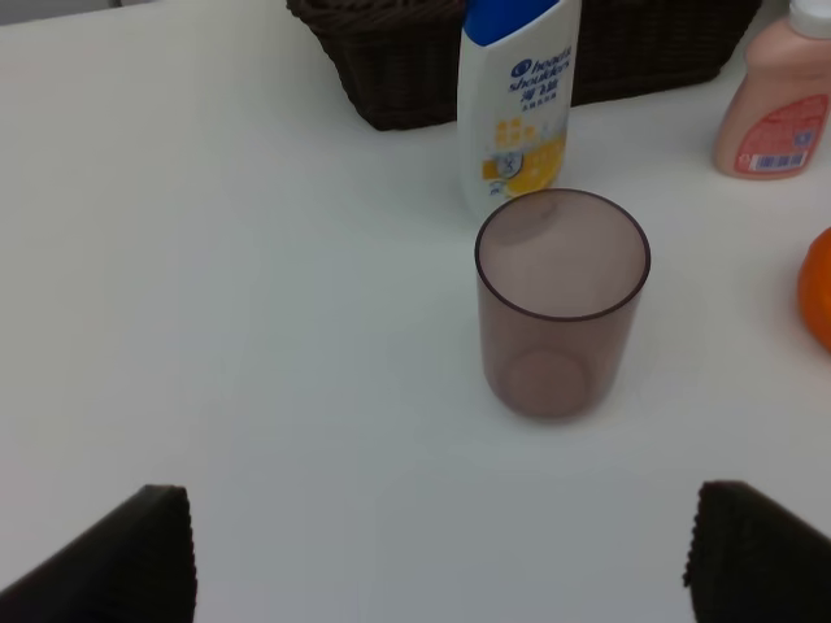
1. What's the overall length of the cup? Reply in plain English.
It comes to about 11.0 cm.
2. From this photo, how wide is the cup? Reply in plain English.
6.7 cm
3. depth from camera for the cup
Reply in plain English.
The cup sits about 36.8 cm away.
